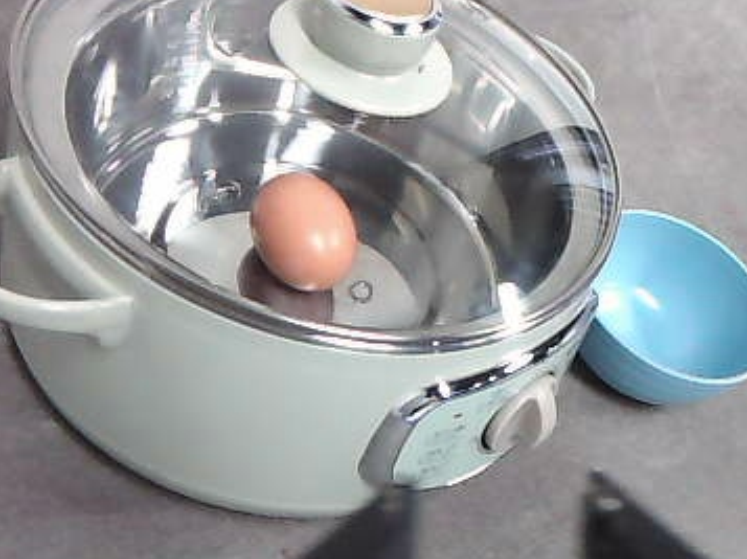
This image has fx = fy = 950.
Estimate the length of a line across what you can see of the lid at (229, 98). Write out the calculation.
True size ≈ 23.1 cm
Opposite edges: (29, 6), (597, 268)
Apparent size = √((597 - 29)² + (268 - 6)²) = 626 px
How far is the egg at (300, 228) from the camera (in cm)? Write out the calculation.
True size ≈ 4.9 cm
Opposite edges: (262, 190), (345, 273)
Apparent size = √((345 - 262)² + (273 - 190)²) = 117 px
Depth = focal length · true size / apparent size = 950 · 4.9 / 117 = 39.8 cm
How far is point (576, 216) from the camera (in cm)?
39.8
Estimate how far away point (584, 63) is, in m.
0.722
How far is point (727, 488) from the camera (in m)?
0.504
